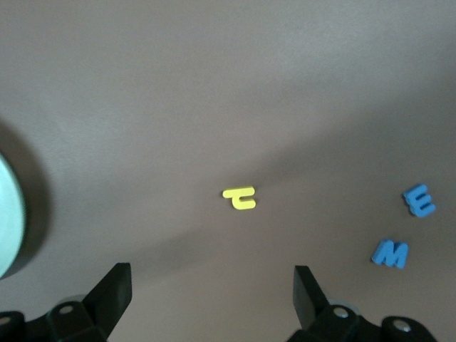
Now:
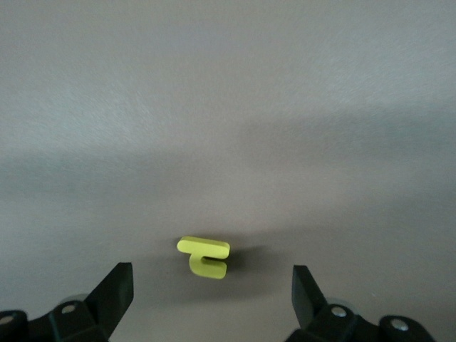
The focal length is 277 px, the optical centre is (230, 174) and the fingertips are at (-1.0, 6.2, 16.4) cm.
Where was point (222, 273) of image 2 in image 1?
[253, 204]
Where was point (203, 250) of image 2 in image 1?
[238, 193]
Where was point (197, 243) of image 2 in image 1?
[234, 190]
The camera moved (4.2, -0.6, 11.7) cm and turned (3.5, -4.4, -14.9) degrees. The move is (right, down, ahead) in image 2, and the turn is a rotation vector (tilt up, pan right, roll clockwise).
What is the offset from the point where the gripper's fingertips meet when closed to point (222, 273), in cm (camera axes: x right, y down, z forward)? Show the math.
Match in image 1: (253, 204)
Lens distortion: small
With the camera's turn undone = (253, 204) rotated by (-3.5, 4.4, 14.9) degrees = (264, 229)
Shift in y = 229 - 273 = -44 px
Pixels from centre = 229 - 174 = 55 px
Depth = (focal length * move down - pixels from centre * move ahead) / shift = (277 * (-0.6) - 55 * 11.7) / (-44) = (-166.2 - 643.5) / (-44) = -809.7 / (-44) = 18.4 cm
Right of the camera = (x - centre x) * depth / focal length = (222 - 230) * 18.4 / 277 = -0.5 cm
Down from the camera = (y - centre y) * depth / focal length = (273 - 174) * 18.4 / 277 = 6.6 cm
Offset = (right, down, depth) - fingertips = (-0.5, 6.6, 18.4) - (-1.0, 6.2, 16.4) = (0.5, 0.4, 2.0) cm
If I closed now, would that point be between the fingertips? no
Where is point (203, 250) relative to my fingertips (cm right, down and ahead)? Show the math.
Match in image 1: (238, 193)
Lens distortion: small
With the camera's turn undone = (238, 193) rotated by (-3.5, 4.4, 14.9) degrees = (252, 214)
Shift in x = 252 - 203 = 49 px
Pixels from centre = 252 - 230 = 22 px
Depth = (focal length * move right - pixels from centre * move ahead) / shift = (277 * 4.2 - 22 * 11.7) / 49 = (1163.4 - 257.4) / 49 = 906 / 49 = 18.5 cm
Right of the camera = (x - centre x) * depth / focal length = (203 - 230) * 18.5 / 277 = -1.8 cm
Down from the camera = (y - centre y) * depth / focal length = (250 - 174) * 18.5 / 277 = 5.1 cm
Offset = (right, down, depth) - fingertips = (-1.8, 5.1, 18.5) - (-1.0, 6.2, 16.4) = (-0.8, -1.1, 2.1) cm
If I closed now, would that point be between the fingertips? no
